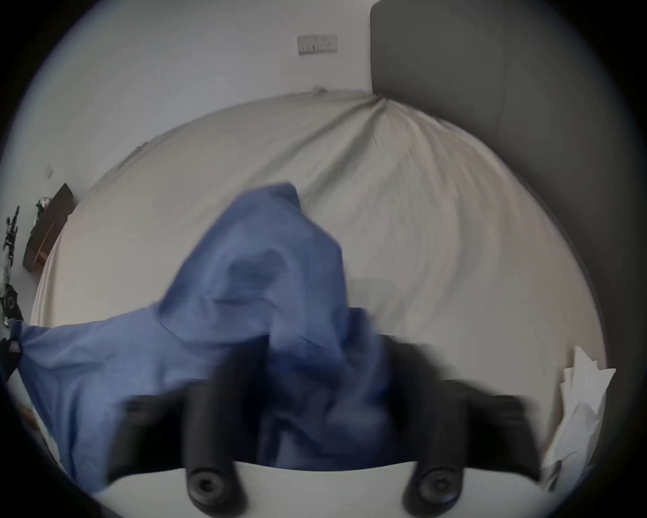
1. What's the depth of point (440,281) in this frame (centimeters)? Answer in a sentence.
The distance from the camera to point (440,281) comes out to 12.5 centimeters.
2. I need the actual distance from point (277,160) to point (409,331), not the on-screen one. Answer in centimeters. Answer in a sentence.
Measured point to point, point (277,160) and point (409,331) are 24.7 centimeters apart.
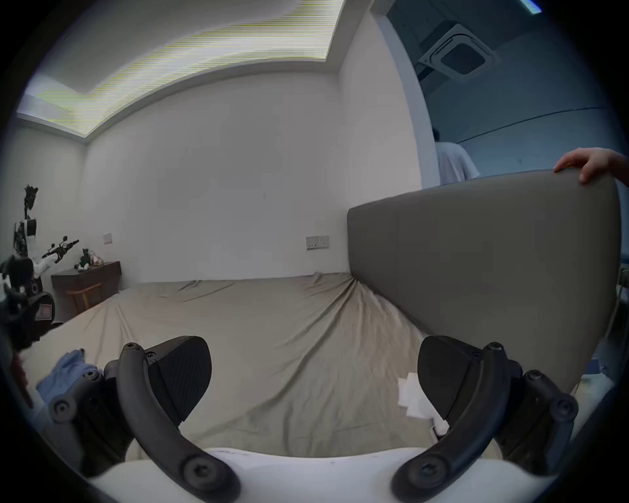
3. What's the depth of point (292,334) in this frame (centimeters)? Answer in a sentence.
The distance from the camera to point (292,334) comes out to 66.6 centimeters.
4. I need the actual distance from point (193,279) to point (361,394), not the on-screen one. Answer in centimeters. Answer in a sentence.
Measured point to point, point (193,279) and point (361,394) are 153.2 centimeters apart.
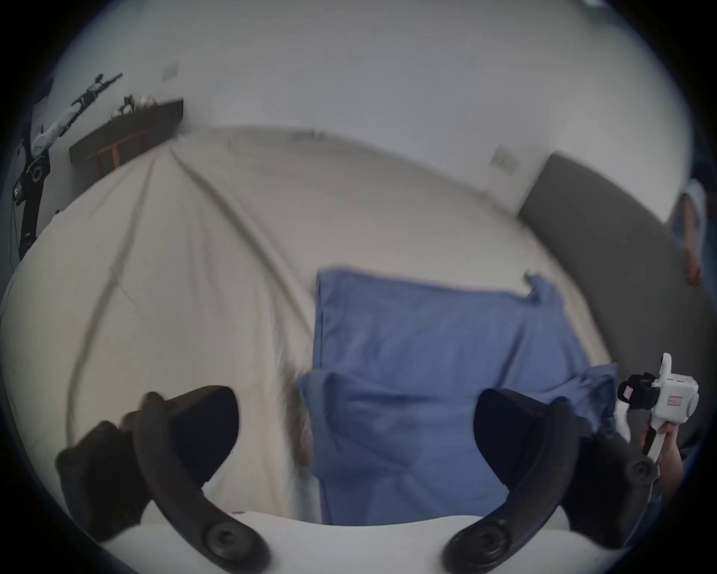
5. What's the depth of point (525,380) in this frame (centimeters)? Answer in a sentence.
The distance from the camera to point (525,380) comes out to 23.3 centimeters.
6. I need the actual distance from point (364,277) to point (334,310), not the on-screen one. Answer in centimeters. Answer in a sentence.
Measured point to point, point (364,277) and point (334,310) are 7.1 centimeters apart.
